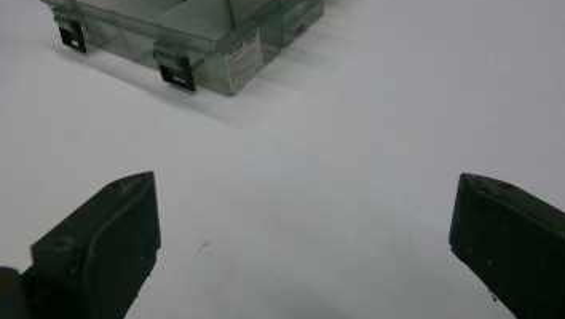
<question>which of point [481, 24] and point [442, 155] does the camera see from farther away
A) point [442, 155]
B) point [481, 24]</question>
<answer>B</answer>
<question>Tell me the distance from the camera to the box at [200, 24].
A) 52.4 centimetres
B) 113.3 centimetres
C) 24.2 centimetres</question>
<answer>C</answer>
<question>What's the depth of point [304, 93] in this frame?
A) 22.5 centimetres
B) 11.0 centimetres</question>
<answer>A</answer>
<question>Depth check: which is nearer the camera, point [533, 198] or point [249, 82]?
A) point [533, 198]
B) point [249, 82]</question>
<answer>A</answer>
